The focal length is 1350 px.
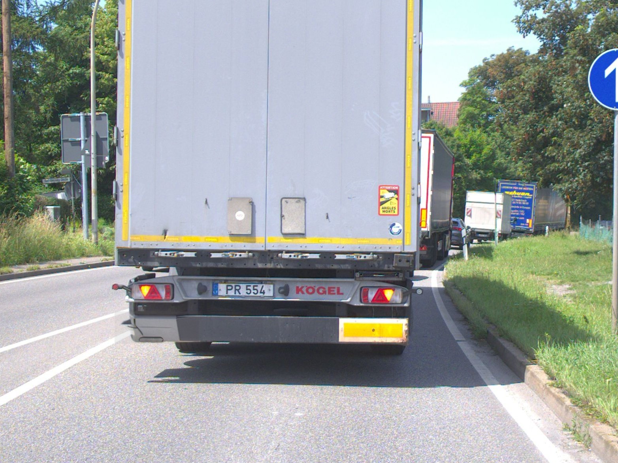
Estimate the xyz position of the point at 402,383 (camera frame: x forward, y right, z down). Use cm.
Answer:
(1156, 80, 130)

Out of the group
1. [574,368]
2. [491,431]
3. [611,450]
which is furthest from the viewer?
[574,368]

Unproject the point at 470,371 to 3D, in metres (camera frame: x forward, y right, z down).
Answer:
(12.84, 1.54, 1.32)

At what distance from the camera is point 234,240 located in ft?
37.0

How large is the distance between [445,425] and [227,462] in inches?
80.9

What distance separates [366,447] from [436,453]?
466 millimetres

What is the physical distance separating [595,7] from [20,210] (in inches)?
710

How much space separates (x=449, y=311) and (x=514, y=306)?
8.72 feet

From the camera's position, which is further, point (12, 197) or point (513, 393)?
point (12, 197)

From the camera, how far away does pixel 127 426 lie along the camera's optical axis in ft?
30.6

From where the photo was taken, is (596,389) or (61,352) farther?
(61,352)

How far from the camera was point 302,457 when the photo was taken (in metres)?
8.28

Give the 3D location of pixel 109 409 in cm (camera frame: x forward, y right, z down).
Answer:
(1010, -148, 132)

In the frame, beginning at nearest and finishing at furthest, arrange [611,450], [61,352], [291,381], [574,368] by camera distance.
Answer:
[611,450] < [574,368] < [291,381] < [61,352]

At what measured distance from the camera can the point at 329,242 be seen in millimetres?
11165

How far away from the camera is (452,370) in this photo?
12.9m

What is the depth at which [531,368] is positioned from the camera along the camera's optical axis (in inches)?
478

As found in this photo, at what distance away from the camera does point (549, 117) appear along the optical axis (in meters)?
45.9

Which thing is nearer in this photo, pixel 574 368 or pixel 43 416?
pixel 43 416

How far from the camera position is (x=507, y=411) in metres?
10.2

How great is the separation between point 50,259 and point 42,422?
934 inches

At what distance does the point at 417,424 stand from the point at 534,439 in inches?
36.4

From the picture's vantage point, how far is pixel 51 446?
28.1ft
